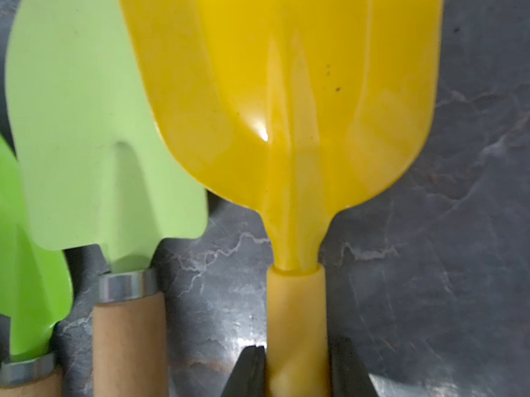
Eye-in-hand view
To separate the bright green trowel at column 12, row 274 from the gripper, is it good advice to move the bright green trowel at column 12, row 274 toward the camera image's right?
no
Filling the blank in 'the bright green trowel at column 12, row 274 is to the ___ of the yellow shovel at column 285, row 35', which word makes it true, left or right?
left
If the paler green trowel at column 110, row 192 is dragged toward the yellow shovel at column 285, row 35, which side of the paler green trowel at column 110, row 192 leads, right or left?
right
In a depth map coloured red for near and blue for far, would the bright green trowel at column 12, row 274 be bluer than the yellow shovel at column 285, row 35?
yes
